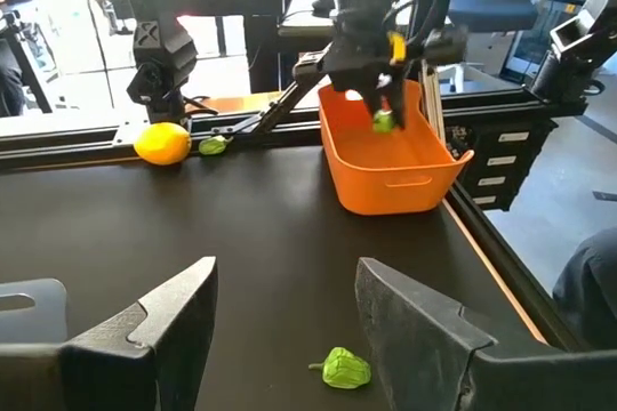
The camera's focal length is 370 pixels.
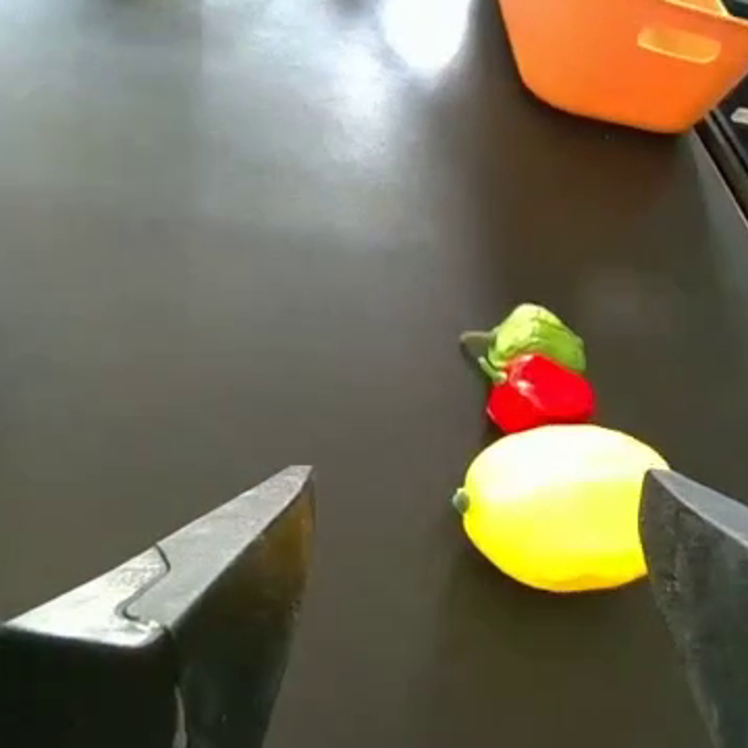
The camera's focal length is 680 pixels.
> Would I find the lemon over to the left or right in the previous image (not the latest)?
left
